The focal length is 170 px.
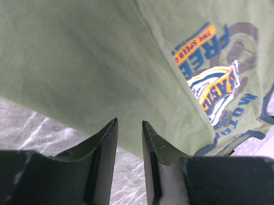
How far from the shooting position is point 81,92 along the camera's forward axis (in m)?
0.154

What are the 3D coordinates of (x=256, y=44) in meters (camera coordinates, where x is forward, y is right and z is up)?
(0.238, 0.173, 0.086)

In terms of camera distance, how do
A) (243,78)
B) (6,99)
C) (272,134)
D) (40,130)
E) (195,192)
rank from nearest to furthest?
(195,192)
(6,99)
(40,130)
(243,78)
(272,134)

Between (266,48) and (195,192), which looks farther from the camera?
(266,48)

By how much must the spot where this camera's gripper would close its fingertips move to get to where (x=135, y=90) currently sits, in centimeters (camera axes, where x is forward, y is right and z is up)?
(3.4, 0.5, 3.2)

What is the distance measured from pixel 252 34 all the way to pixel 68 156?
26.5cm

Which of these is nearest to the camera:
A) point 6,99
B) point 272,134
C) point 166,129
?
point 6,99

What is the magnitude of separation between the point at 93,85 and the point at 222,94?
213mm

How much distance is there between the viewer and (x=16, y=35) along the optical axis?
0.359 feet

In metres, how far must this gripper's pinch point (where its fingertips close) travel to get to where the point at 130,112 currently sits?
0.049

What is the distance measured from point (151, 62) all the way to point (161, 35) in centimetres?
2.8

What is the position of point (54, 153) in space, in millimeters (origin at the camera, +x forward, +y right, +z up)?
(181, -89, -55)

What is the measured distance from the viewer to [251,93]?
321 mm

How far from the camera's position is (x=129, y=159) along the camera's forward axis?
0.836ft

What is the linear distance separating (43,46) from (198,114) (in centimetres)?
23.6

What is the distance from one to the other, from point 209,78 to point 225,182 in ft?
0.735

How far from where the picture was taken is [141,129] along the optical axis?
0.743 ft

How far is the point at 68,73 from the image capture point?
0.456 ft

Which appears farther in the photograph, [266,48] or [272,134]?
[272,134]

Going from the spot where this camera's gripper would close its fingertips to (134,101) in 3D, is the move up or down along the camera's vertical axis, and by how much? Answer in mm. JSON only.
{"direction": "up", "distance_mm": 20}

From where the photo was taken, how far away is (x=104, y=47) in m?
0.141

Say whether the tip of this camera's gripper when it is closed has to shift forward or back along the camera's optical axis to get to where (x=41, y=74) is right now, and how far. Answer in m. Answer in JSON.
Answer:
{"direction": "back", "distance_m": 0.020}

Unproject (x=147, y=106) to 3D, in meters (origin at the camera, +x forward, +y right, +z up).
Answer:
(0.206, 0.014, -0.004)

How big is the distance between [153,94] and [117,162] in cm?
11.7

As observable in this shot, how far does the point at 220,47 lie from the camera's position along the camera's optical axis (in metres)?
0.208

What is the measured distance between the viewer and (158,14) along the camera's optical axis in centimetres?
14.6

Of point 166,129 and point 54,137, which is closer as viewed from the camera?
point 54,137
